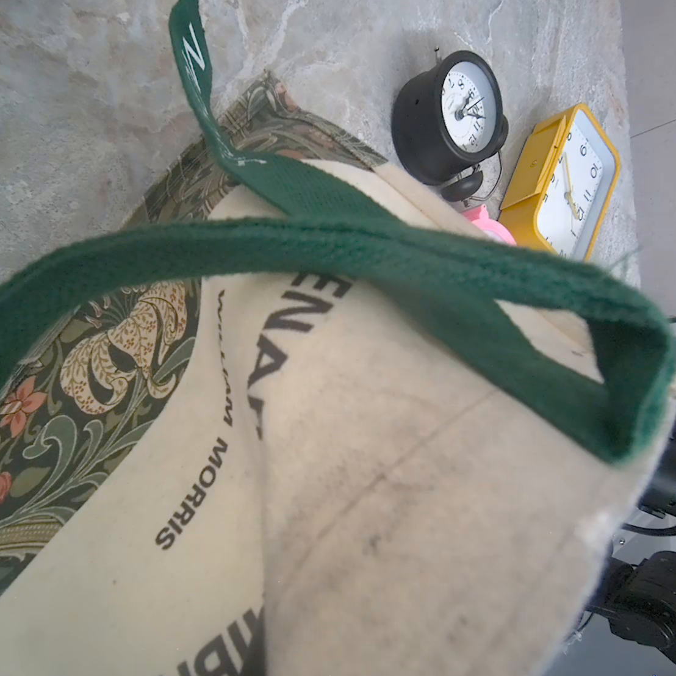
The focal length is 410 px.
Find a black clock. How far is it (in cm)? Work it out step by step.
Pixel: (451, 125)
Opposite edges: (395, 147), (499, 89)
Apparent span = √((499 − 395)² + (147 − 89)²) = 119 px
Physical span ≈ 10.5 cm
Distance = focal length × physical span ÷ apparent span = 410 × 10.5 ÷ 119 = 36.2 cm
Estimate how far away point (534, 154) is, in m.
0.451
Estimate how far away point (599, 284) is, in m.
0.056
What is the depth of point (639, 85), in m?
0.596
